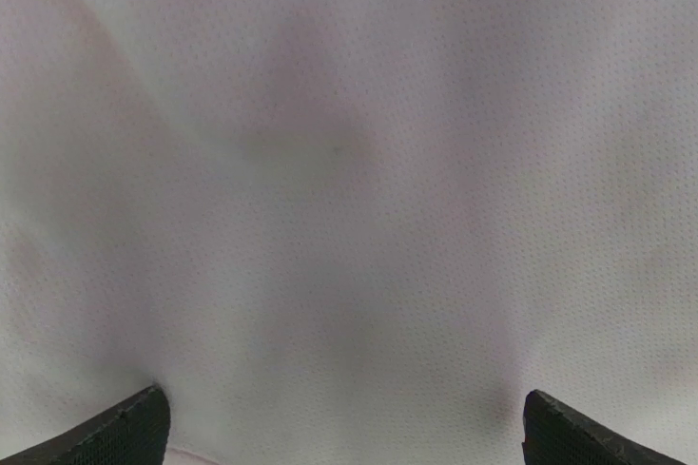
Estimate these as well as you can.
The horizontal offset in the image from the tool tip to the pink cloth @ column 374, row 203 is 6 mm to the right.
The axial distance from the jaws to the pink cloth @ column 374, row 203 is 26 mm.
